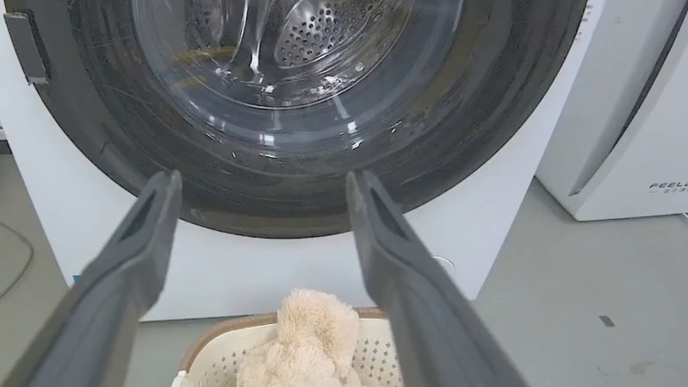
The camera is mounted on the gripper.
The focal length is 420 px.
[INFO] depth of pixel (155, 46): 37.9 cm
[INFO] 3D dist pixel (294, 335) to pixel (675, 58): 70.1 cm
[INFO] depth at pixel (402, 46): 45.8 cm
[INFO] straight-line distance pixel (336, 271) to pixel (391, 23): 33.9 cm
